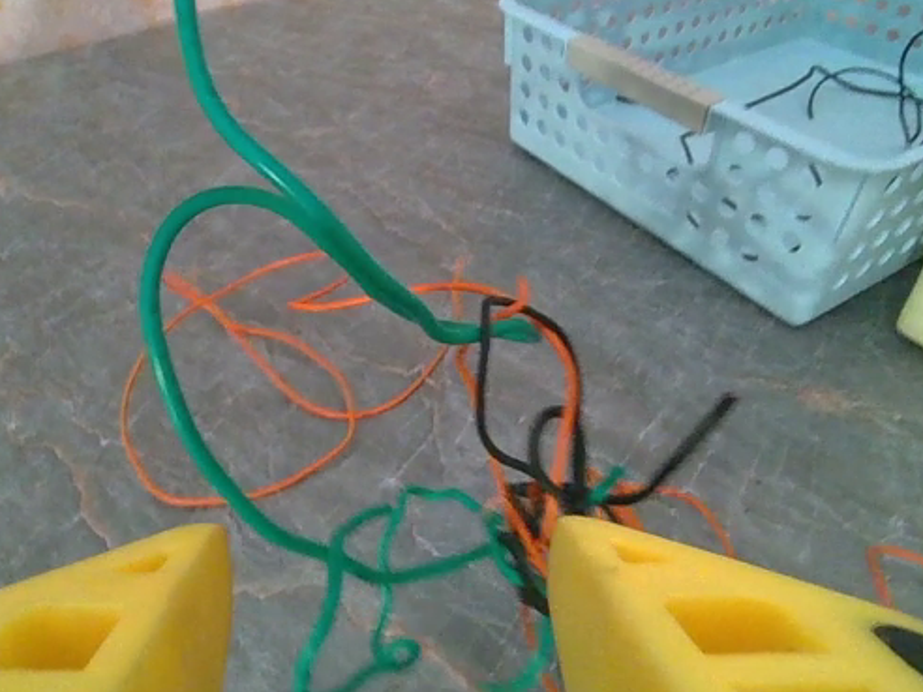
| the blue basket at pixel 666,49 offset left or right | right by 0.176 m |
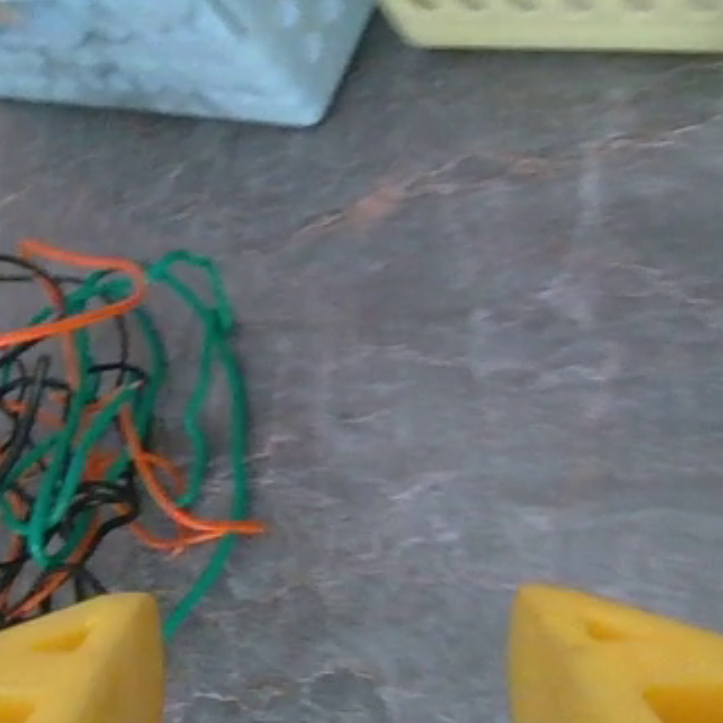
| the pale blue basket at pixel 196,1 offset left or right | left by 0.033 m |
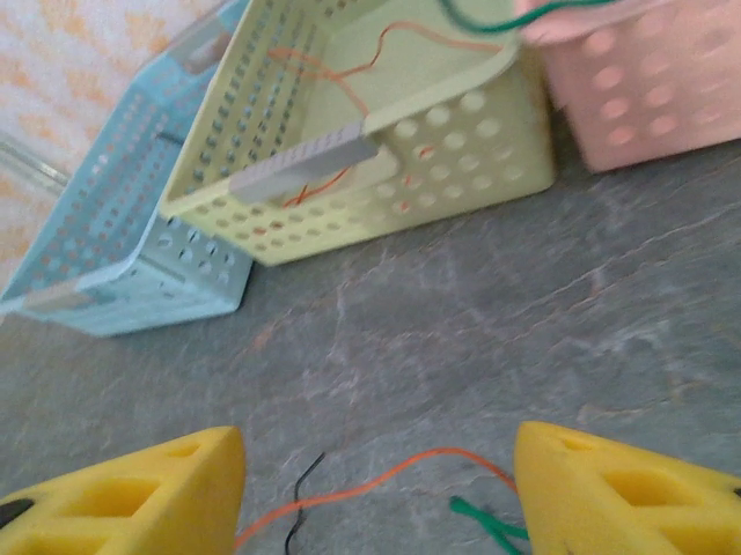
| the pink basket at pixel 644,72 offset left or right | right by 0.091 m |
